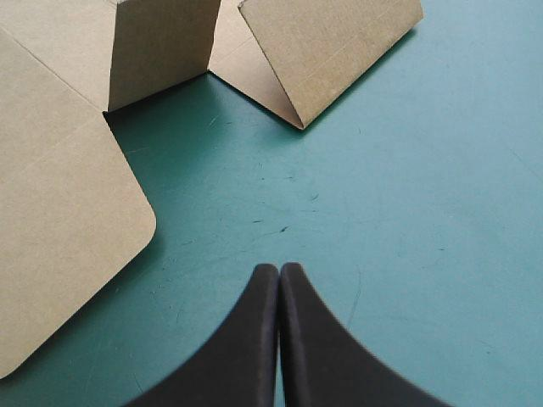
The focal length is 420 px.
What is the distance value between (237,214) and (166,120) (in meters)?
0.098

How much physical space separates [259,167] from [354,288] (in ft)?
0.350

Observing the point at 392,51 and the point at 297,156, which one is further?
the point at 392,51

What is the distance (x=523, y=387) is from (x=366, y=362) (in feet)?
0.708

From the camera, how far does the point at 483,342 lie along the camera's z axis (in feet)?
0.795

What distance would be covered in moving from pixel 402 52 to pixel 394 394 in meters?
0.360

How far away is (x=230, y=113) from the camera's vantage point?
329mm

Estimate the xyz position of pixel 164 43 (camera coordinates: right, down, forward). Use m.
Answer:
(-0.074, -0.097, 0.291)

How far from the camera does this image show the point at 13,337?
23.3 cm

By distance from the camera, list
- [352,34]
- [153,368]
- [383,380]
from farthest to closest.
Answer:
[352,34] > [153,368] > [383,380]

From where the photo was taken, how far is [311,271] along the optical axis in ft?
0.856

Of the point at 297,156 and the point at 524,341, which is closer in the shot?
the point at 524,341

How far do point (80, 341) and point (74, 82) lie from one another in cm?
20.4

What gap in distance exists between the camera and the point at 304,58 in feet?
1.020

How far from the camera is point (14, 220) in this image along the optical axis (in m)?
0.271

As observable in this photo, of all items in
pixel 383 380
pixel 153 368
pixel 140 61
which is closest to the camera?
pixel 383 380

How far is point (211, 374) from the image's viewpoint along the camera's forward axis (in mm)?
68

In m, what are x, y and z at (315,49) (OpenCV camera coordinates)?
(0.034, -0.101, 0.317)

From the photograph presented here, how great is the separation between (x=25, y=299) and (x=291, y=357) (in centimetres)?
22.2

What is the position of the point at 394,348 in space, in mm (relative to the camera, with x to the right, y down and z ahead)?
(70, 93, 239)

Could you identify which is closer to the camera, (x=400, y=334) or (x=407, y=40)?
(x=400, y=334)

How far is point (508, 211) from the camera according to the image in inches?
11.41

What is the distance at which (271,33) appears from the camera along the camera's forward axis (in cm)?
29.1
